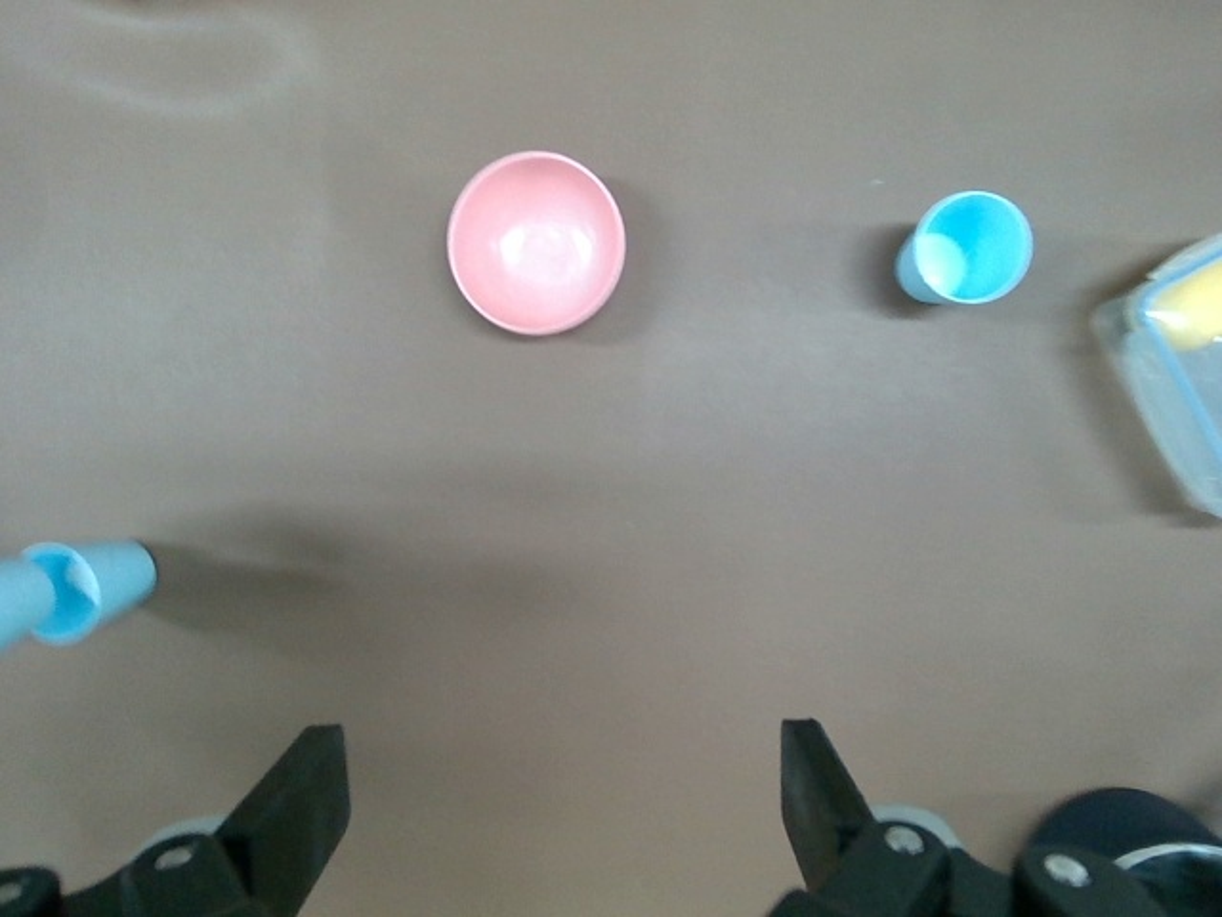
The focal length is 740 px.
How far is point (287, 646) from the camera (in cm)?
66.2
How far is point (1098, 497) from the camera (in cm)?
59.1
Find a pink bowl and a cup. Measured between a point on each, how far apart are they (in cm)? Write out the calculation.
Pink bowl: at (537, 224), depth ≈ 59.6 cm
Cup: at (965, 256), depth ≈ 57.7 cm
Offset in the image plane ≈ 33.9 cm
Depth offset = 59.6 − 57.7 = 1.9 cm
Total distance = √(offset in the image plane² + depth offset²) = √(33.9² + 1.9²) = 34.0 cm
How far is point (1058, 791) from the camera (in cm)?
61.6
